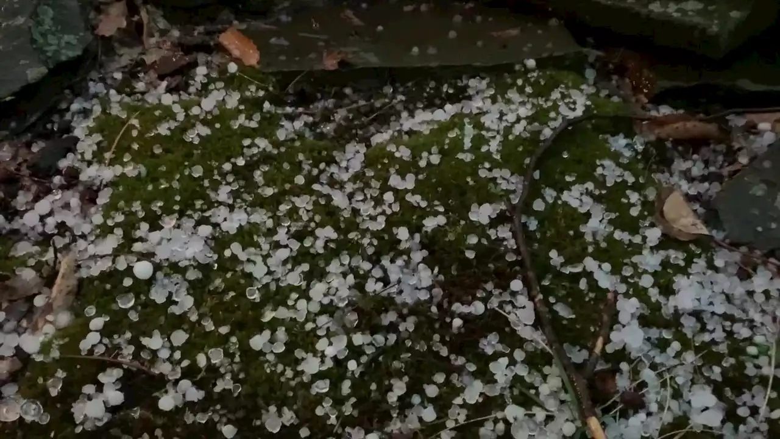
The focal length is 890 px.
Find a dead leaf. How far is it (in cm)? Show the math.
Location: (682, 129)
Edge pixels: (640, 125), (724, 133)
Apparent size = √((724 − 640)² + (133 − 125)²) = 84 px
Actual size ≈ 5.3 cm
Distance from the camera = focal length × actual size ÷ apparent size = 890 × 5.3 ÷ 84 = 56.2 cm
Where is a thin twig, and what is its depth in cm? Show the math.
Location: (112, 361)
Edge pixels: (59, 355), (156, 372)
Apparent size = √((156 − 59)² + (372 − 355)²) = 98 px
Actual size ≈ 5.0 cm
Distance from the camera = focal length × actual size ÷ apparent size = 890 × 5.0 ÷ 98 = 45.4 cm
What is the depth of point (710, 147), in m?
0.556
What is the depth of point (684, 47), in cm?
55.8
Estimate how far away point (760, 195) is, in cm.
51.9
